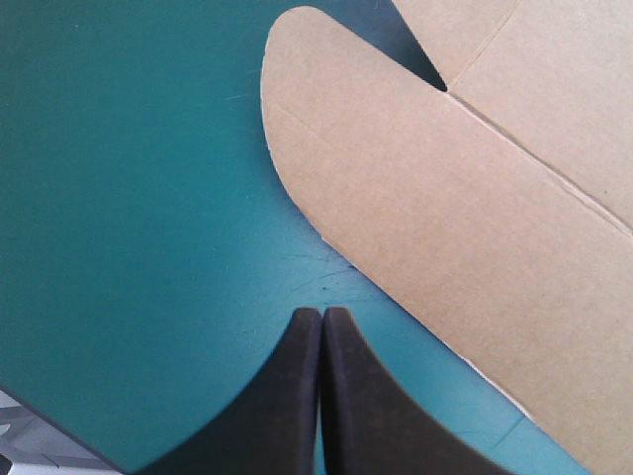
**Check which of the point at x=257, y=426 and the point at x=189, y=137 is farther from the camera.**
The point at x=189, y=137.

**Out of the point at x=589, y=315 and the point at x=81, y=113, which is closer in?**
The point at x=589, y=315.

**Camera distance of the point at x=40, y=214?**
Approximately 0.306m.

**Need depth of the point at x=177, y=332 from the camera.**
Approximately 0.282m.

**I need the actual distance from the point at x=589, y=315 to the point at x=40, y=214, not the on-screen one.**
Approximately 0.312m.

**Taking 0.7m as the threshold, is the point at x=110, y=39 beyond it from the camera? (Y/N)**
N.

